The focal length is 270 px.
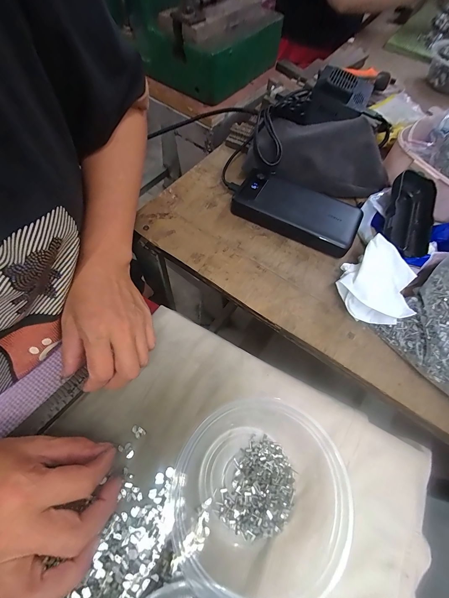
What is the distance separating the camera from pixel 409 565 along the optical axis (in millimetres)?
232

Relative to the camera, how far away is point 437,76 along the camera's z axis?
0.517 m

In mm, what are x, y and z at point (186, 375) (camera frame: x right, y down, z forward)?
(-41, 81, 282)

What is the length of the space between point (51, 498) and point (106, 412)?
8.8 centimetres

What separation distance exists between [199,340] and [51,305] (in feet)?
0.482

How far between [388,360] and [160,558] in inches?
10.67

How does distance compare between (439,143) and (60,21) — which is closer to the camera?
(60,21)

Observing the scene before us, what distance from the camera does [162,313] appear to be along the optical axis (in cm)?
31.6

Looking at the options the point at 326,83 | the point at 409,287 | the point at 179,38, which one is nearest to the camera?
the point at 409,287

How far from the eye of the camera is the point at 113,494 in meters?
0.203

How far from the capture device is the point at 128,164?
11.02 inches

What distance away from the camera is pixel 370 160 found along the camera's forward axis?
350mm

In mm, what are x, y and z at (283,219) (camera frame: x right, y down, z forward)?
(71, -96, 321)

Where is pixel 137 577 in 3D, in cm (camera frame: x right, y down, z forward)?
(-6.8, 21.6, 20.6)

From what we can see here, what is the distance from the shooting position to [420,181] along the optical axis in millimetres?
326

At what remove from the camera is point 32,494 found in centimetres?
17.0

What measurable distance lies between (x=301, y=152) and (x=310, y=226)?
109 millimetres

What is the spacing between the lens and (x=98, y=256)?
252mm

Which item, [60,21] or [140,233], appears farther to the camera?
[140,233]

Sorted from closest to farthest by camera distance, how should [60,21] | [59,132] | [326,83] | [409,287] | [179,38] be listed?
[60,21] < [59,132] < [409,287] < [326,83] < [179,38]

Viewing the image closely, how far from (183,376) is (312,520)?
0.567 ft

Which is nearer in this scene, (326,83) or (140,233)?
(140,233)

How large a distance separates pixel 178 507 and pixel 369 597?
173mm
